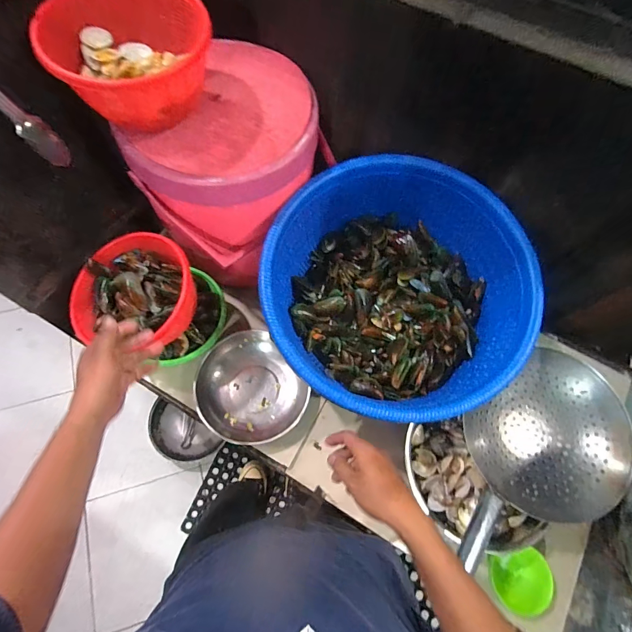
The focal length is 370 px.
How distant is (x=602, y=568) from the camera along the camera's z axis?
760 millimetres

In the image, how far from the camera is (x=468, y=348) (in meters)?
0.73

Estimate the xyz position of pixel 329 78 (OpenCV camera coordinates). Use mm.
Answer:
(28, -476, 735)

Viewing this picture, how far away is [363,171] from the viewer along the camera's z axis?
715 millimetres

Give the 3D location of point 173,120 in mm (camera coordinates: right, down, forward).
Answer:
(-207, -282, 530)

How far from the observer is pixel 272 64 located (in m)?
0.63

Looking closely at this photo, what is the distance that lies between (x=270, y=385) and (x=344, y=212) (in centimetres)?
42.4

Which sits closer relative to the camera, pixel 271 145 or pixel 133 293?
pixel 271 145

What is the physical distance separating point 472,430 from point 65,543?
0.63m

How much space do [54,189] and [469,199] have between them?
0.80 m

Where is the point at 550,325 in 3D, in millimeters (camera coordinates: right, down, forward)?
(559, 22, 876)

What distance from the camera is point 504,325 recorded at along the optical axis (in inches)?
27.24

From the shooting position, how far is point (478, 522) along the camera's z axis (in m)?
0.58

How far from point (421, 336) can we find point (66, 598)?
4.451 ft

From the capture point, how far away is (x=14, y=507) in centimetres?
35.1

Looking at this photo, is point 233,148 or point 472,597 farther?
point 233,148

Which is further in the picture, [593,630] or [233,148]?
[593,630]

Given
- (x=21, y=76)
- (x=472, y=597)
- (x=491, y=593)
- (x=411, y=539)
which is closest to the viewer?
(x=472, y=597)

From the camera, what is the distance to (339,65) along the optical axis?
2.340ft

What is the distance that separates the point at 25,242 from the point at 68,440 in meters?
0.49

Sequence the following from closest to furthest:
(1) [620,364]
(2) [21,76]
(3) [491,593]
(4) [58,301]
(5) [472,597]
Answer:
1. (5) [472,597]
2. (2) [21,76]
3. (3) [491,593]
4. (4) [58,301]
5. (1) [620,364]

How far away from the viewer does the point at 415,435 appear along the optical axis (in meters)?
0.72

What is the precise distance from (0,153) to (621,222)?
43.36 inches
